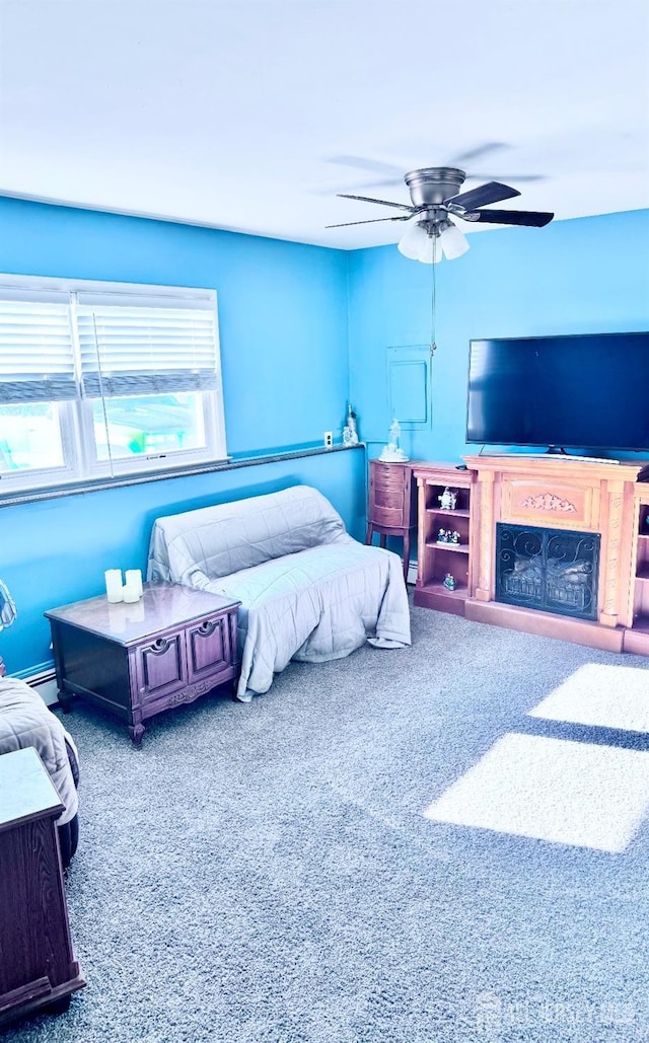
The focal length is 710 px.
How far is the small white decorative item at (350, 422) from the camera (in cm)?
536.3
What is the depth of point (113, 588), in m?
3.48
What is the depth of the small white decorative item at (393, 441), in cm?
502.3
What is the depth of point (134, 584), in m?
3.47
